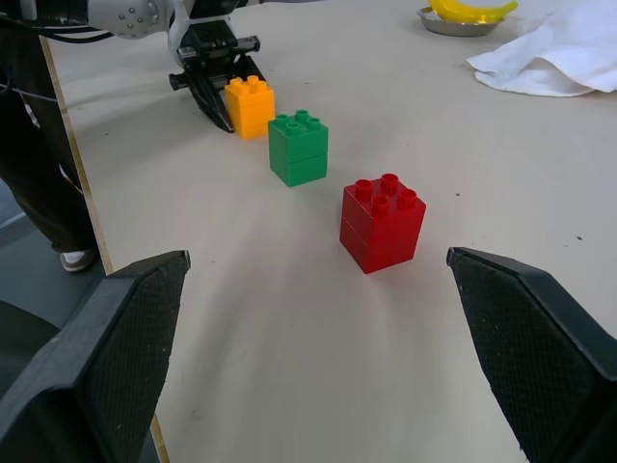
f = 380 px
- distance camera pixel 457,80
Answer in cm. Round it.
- 43 cm
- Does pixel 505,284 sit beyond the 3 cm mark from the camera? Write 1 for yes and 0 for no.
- 1
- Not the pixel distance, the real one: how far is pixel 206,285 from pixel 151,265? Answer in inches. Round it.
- 5 in
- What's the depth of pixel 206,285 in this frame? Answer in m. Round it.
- 0.20 m
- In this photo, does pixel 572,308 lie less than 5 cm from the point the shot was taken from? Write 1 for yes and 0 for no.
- 0
